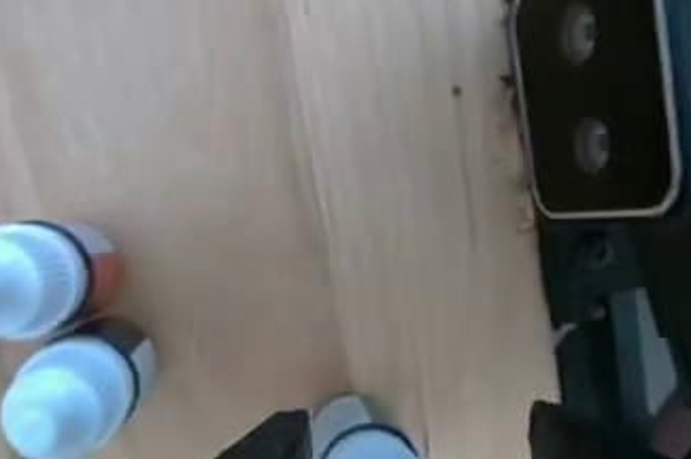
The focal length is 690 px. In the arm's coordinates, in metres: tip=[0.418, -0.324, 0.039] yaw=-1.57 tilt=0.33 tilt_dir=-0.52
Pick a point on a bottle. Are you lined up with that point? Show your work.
Bottle: pixel (32, 273)
Where the gripper would land: (372, 383)
Gap right in the picture ~ -0.056 m
Gap up in the picture ~ 0.024 m
Picture right, in the arm's axes = (cos(yaw), sin(yaw)) = (cos(-1.57), sin(-1.57)) = (0.001, -1.000)
Picture up, in the arm's axes = (-sin(yaw), cos(yaw)) = (1.000, 0.001)
Move = gap right * picture right + gap up * picture up = -0.056 * (0.001, -1.000) + 0.024 * (1.000, 0.001) = (0.024, 0.056) m
New position = tip + move = (0.418, -0.324) + (0.024, 0.056) = (0.442, -0.268) m
Length of the move = sqrt(0.024**2 + 0.056**2) = 0.061 m
Lined up (within 0.02 m)? 0.061 >= 0.02, so no
